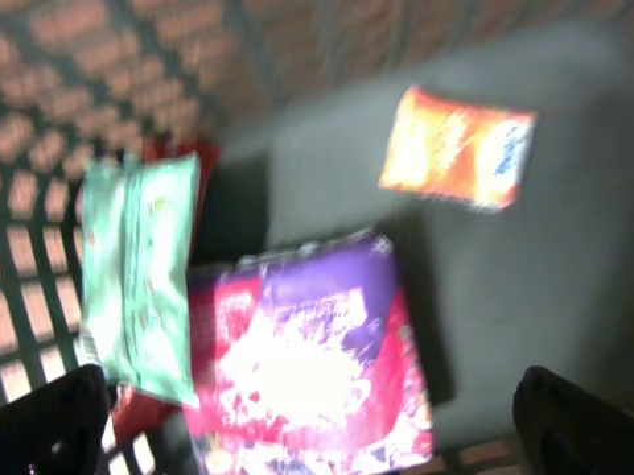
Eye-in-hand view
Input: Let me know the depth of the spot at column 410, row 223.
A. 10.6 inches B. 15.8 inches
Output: A
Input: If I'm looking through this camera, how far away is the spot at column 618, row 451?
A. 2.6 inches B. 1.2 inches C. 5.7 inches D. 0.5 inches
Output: A
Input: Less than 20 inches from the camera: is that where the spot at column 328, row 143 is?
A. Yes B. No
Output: A
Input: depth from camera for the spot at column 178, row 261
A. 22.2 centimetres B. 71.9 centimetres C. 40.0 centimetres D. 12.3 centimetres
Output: A
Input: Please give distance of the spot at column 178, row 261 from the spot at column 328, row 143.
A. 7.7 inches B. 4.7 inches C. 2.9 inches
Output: B
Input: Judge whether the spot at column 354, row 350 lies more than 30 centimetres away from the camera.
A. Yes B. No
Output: B
